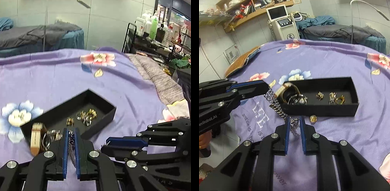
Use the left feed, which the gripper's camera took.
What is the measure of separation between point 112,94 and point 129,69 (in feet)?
0.652

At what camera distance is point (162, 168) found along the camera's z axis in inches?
3.44

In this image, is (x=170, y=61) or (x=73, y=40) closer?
(x=170, y=61)

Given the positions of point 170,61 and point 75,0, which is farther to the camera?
point 75,0

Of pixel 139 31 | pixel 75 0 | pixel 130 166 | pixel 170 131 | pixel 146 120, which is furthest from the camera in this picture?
pixel 75 0

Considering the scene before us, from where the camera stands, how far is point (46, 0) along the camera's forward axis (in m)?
1.163

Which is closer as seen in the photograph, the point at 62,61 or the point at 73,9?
the point at 62,61

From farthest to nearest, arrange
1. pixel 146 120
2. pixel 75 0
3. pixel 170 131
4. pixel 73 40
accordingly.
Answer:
1. pixel 75 0
2. pixel 73 40
3. pixel 146 120
4. pixel 170 131

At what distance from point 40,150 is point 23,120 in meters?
0.128

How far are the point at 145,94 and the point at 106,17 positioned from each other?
120.7 centimetres

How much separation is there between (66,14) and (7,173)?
1.639 m

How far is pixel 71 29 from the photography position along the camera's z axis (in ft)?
3.259

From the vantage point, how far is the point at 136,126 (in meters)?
0.277

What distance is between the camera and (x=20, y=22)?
1366 millimetres

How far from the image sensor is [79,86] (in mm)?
387

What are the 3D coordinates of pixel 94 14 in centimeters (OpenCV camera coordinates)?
(4.0, -95.9, 120.6)

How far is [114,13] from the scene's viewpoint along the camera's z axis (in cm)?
116.1

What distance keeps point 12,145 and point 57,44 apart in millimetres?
844

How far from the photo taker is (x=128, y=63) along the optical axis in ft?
1.762

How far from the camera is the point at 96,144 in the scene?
0.787 feet

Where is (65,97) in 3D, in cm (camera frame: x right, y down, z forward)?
(-8.6, 0.7, 34.6)

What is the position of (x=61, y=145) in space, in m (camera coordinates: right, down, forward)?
(-0.026, 0.040, 0.088)

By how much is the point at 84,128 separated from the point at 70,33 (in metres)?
0.913
